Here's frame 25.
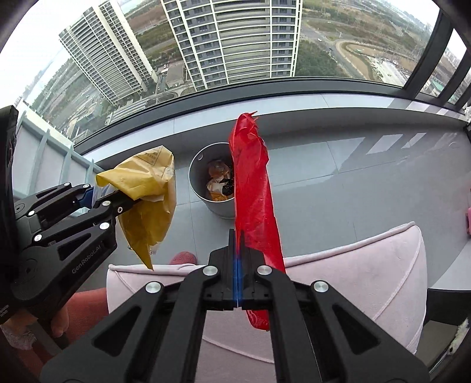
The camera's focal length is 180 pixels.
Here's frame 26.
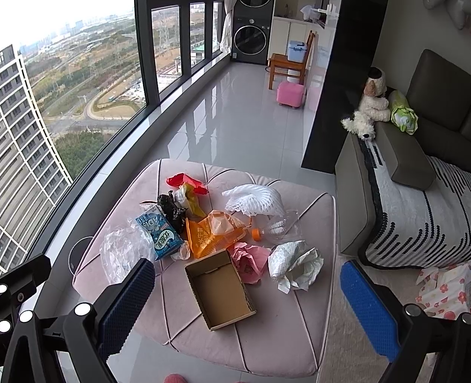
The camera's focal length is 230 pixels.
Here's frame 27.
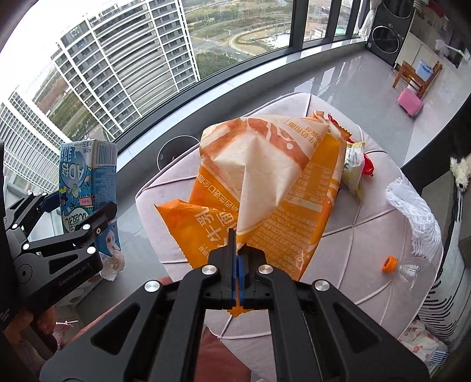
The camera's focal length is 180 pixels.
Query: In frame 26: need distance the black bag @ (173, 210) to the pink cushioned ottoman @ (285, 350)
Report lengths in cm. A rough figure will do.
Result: 45 centimeters
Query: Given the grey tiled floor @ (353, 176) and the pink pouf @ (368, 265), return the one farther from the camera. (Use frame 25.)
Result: the grey tiled floor
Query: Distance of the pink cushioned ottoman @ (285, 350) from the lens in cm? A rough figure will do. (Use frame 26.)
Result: 41 centimeters
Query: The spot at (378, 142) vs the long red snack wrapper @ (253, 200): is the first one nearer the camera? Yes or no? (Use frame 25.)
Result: no
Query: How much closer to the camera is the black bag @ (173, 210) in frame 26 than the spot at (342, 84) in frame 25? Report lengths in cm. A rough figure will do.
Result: 14 centimeters
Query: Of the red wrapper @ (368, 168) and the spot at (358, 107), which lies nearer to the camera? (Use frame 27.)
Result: the red wrapper @ (368, 168)
